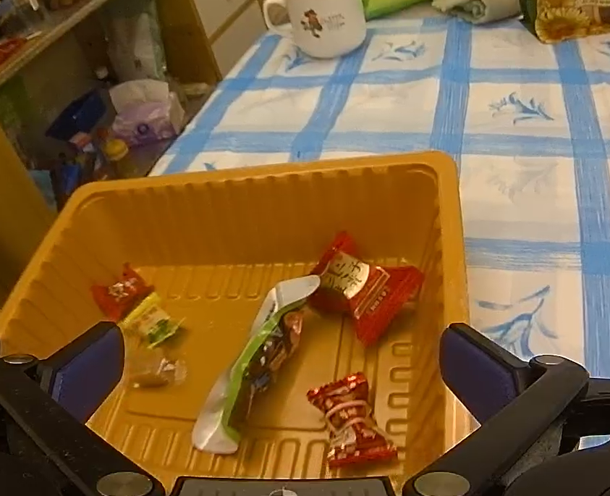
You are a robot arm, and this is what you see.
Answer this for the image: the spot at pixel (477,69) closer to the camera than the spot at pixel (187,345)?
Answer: no
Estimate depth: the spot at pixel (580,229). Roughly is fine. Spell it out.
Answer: thirty-three centimetres
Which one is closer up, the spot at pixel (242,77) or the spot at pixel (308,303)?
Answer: the spot at pixel (308,303)
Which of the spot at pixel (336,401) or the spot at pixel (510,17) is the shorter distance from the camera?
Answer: the spot at pixel (336,401)
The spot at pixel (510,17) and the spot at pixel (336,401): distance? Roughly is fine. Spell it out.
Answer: forty-nine centimetres
